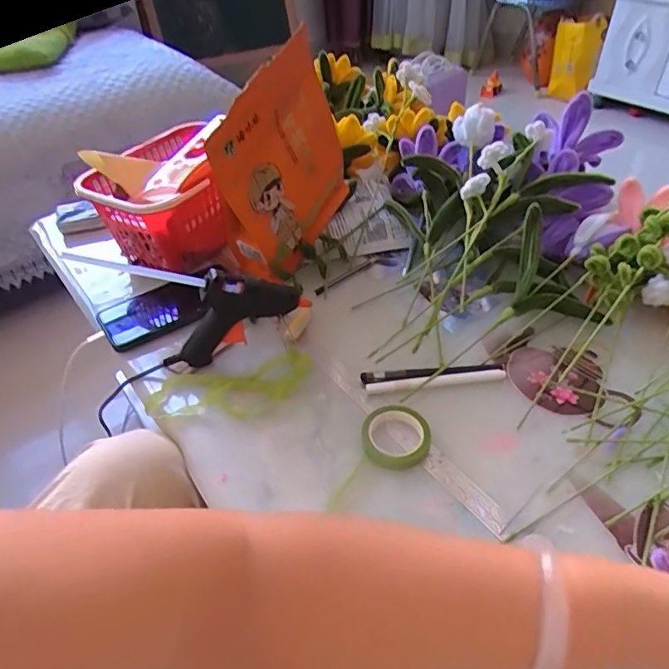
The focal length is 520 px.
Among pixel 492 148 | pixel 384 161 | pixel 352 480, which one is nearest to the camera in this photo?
pixel 352 480

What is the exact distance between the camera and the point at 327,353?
0.549m

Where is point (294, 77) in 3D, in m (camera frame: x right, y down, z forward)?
(-0.042, -0.265, 0.534)

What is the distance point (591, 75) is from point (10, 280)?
225.8cm

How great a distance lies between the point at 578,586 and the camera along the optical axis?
239 millimetres

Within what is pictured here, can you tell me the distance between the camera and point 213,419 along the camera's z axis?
1.605 ft

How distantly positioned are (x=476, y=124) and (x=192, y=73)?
1.038 meters

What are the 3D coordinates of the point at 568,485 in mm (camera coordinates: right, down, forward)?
(191, 123, 423)

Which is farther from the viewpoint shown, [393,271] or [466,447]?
[393,271]

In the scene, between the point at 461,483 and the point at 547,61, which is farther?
the point at 547,61

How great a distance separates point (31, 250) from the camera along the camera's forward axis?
1280mm

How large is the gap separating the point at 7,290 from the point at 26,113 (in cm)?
43.3

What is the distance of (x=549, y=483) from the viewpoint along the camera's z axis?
0.428 metres

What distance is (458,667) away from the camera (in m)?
0.243

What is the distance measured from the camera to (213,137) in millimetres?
483

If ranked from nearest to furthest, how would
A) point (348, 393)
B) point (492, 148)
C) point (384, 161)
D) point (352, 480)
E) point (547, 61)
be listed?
1. point (352, 480)
2. point (348, 393)
3. point (492, 148)
4. point (384, 161)
5. point (547, 61)

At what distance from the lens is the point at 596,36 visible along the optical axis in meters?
2.072

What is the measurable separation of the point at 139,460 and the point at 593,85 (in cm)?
234.4

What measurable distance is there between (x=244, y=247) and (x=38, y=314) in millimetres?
1021

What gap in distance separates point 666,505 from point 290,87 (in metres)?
0.510

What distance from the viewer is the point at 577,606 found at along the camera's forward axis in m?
0.238

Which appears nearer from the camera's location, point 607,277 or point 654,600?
point 654,600

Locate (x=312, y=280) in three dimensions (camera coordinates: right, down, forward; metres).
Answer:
(-0.027, -0.067, 0.635)
